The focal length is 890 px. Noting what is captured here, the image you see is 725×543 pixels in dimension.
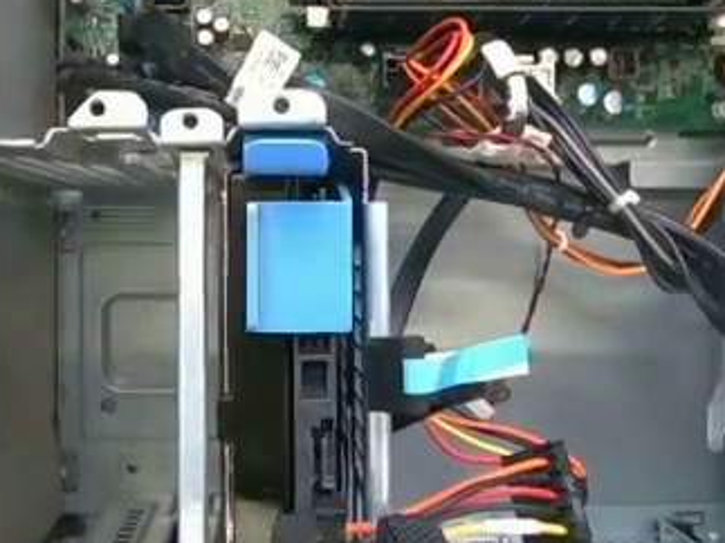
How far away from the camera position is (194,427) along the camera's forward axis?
179 millimetres

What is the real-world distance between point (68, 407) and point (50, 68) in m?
0.123

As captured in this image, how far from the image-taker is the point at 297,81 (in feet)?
0.810

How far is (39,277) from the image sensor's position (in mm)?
292

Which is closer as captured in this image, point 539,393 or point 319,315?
point 319,315

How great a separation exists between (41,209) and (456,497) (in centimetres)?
17.6

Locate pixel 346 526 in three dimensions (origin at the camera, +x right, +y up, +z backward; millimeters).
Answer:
(-3, -49, -176)

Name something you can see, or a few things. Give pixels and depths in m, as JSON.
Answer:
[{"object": "disk", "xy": [299, 265], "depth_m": 0.177}]

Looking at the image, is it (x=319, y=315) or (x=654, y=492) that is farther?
(x=654, y=492)

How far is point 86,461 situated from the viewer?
1.062 ft

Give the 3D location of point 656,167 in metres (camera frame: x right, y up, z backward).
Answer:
(0.108, 0.039, -0.336)

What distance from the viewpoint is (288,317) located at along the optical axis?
0.580 feet

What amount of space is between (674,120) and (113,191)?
206mm

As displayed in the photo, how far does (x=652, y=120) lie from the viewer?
0.330 meters

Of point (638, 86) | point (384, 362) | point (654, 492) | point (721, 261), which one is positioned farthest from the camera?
point (654, 492)

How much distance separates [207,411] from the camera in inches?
7.19

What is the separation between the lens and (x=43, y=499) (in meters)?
0.288

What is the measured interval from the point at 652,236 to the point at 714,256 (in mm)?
18
